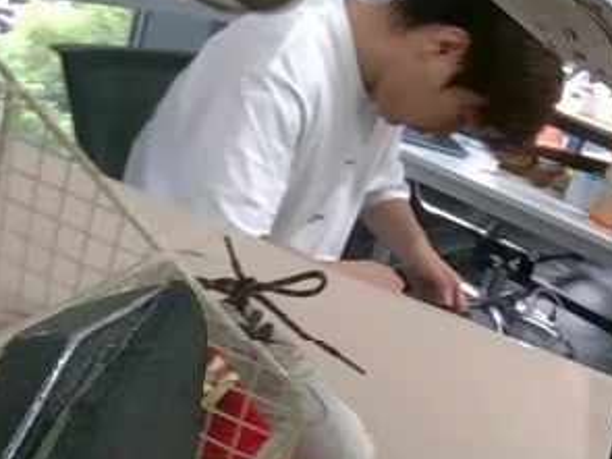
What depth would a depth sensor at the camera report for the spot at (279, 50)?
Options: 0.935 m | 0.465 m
0.935 m
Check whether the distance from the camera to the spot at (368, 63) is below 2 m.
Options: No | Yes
Yes
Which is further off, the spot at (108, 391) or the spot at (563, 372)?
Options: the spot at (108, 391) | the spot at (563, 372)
the spot at (563, 372)
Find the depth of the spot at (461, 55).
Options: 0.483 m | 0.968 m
0.968 m
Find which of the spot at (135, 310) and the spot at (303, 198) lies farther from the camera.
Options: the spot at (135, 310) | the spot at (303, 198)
the spot at (303, 198)
